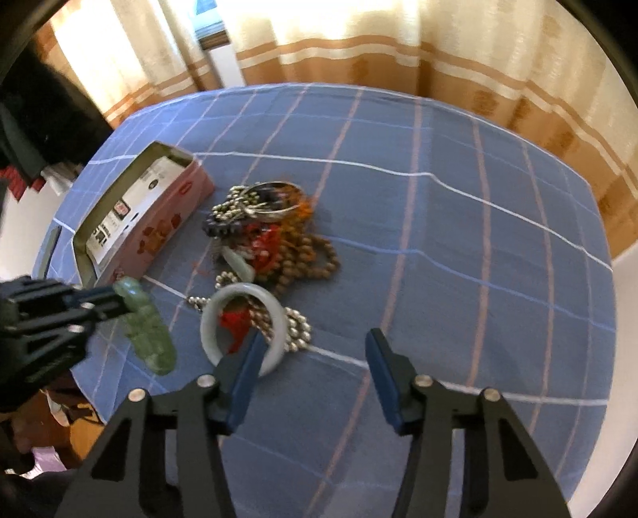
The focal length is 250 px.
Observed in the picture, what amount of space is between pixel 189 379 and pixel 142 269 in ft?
0.446

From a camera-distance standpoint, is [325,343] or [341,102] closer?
[325,343]

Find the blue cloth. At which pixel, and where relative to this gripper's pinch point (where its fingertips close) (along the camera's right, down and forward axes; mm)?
(458,238), offset (131, -66, 62)

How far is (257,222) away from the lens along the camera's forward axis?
7.46 inches

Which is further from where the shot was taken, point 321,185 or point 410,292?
point 321,185

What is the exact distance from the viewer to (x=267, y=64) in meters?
0.562

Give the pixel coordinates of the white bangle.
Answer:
(243, 326)

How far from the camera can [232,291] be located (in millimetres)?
182

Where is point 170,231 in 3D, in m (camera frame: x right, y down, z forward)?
(-0.157, -0.045, 0.236)

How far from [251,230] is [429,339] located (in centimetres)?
16.2

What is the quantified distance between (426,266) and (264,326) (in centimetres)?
13.8

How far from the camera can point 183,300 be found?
20.7 cm

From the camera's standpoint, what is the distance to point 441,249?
0.621 ft

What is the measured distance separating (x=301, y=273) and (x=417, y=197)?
133 millimetres

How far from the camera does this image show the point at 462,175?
21.6 cm

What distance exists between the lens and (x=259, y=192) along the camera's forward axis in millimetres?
227

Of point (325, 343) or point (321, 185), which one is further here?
point (321, 185)

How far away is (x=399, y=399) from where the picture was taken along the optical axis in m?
0.069

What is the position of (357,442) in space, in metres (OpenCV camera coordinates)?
(0.033, 0.123, 0.142)
